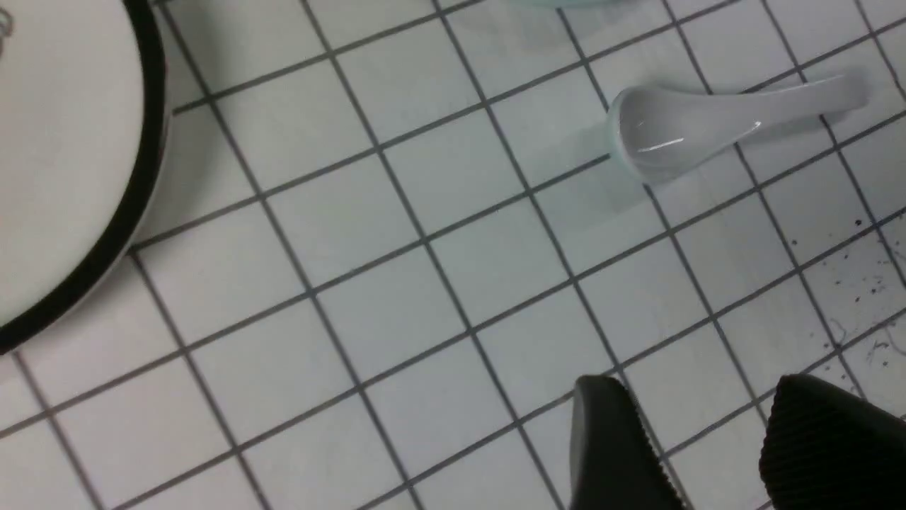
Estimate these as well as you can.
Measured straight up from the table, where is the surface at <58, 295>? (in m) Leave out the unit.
0.024
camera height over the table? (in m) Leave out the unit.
0.241
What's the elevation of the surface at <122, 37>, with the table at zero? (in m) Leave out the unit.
0.019
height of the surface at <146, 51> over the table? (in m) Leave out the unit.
0.024
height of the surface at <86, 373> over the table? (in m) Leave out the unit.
0.000
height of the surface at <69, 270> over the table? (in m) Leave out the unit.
0.016
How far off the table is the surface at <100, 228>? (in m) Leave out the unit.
0.016
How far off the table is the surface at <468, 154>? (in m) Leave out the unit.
0.000
